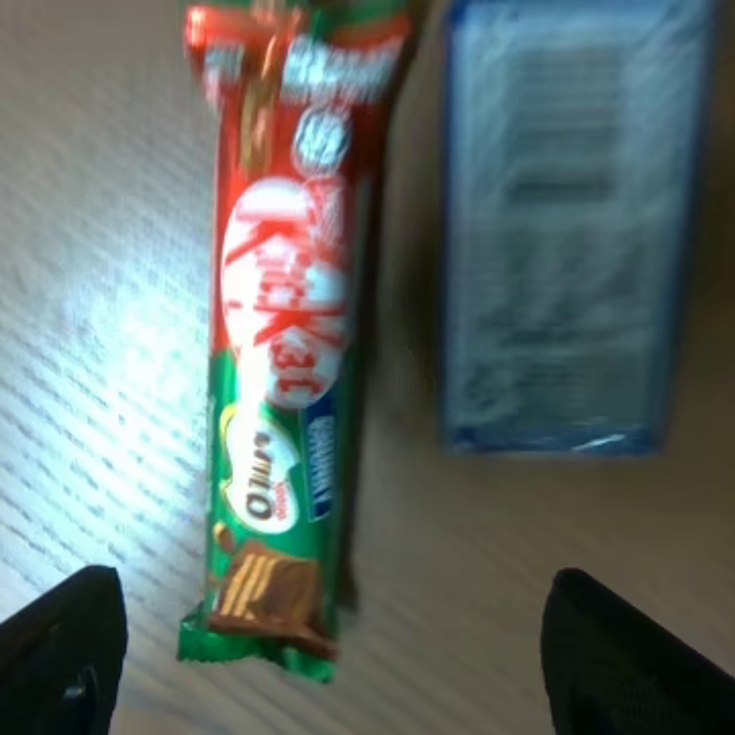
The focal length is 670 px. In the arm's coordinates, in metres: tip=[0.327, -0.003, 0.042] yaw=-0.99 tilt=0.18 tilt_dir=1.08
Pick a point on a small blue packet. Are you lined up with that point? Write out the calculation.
Small blue packet: at (578, 78)
Where the gripper would land: (340, 478)
Error right in the image ≈ 0.036 m
Error up in the image ≈ 0.073 m
Image right, in the arm's axes = (cos(yaw), sin(yaw)) = (cos(-0.99), sin(-0.99)) = (0.549, -0.836)
Image up, in the arm's axes = (-sin(yaw), cos(yaw)) = (0.836, 0.549)
Move = error right × image right + error up × image up = 0.036 × (0.549, -0.836) + 0.073 × (0.836, 0.549) = (0.081, 0.010) m
New position = tip + move = (0.327, -0.003) + (0.081, 0.010) = (0.408, 0.007) m
Length of the move = √(0.081² + 0.010²) = 0.082 m
Lined up (within 0.02 m)? 0.082 ≥ 0.02, so no
